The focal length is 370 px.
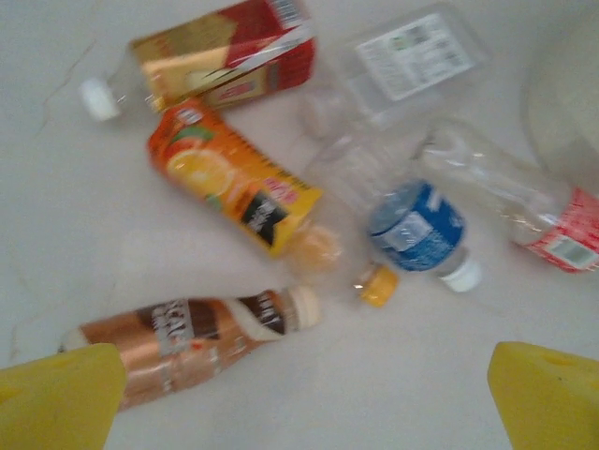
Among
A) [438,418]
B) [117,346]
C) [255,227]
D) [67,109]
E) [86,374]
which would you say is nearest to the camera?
[86,374]

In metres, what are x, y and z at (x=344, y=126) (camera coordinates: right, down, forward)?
(0.037, -0.080, 0.300)

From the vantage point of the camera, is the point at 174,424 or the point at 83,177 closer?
the point at 174,424

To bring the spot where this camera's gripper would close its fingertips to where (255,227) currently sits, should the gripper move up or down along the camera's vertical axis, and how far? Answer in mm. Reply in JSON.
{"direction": "up", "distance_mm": 33}

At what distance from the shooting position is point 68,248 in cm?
28.4

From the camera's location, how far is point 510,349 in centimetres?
8.6

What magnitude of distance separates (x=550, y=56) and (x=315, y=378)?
36.1 centimetres

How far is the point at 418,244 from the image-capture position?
0.854 feet

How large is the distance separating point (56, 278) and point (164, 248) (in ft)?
0.27

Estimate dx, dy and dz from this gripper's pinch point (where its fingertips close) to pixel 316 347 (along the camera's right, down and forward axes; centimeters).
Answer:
(1.1, 6.0, 19.2)

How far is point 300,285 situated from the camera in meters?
0.27

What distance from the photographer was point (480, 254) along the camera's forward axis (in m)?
0.32

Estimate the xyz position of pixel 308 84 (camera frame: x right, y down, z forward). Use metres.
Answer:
(0.008, -0.131, 0.345)

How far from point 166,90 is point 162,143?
46mm

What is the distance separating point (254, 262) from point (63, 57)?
0.25 metres

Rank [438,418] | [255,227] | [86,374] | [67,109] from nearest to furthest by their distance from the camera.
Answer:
1. [86,374]
2. [255,227]
3. [438,418]
4. [67,109]

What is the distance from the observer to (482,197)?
300 mm

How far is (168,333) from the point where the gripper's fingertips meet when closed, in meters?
0.16

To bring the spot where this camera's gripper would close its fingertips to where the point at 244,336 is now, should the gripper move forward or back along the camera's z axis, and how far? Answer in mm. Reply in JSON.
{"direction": "forward", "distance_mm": 148}

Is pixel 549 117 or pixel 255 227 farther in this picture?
pixel 549 117

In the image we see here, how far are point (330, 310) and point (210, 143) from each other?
15.7cm

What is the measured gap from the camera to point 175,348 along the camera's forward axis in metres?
0.22

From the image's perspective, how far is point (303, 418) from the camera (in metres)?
0.27

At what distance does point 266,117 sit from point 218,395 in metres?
0.23

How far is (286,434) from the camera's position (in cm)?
26.7

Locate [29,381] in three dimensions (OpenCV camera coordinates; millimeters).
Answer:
(-53, 30, 71)

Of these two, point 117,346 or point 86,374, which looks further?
point 117,346
